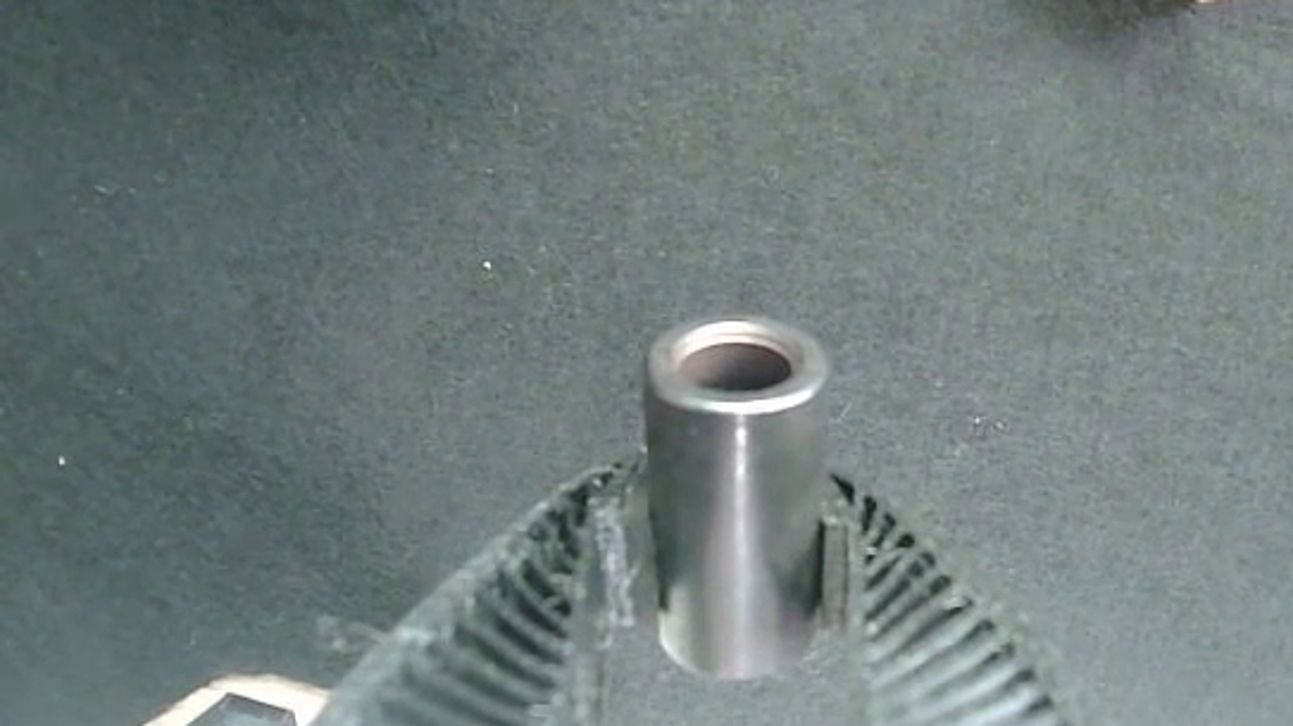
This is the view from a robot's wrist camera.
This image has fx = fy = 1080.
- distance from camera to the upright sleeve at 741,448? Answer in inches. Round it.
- about 4 inches
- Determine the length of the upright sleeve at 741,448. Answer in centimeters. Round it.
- about 4 centimeters
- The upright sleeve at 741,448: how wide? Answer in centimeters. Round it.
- about 2 centimeters
